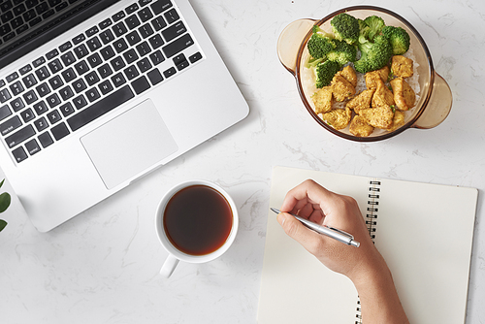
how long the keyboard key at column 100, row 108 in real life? 9.2cm.
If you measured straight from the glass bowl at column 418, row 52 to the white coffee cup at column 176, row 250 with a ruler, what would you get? About 39.2cm apart.
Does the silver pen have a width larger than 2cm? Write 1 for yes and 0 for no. 0
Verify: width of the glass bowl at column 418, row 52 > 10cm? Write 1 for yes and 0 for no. 1
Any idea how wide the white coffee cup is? 10.1cm
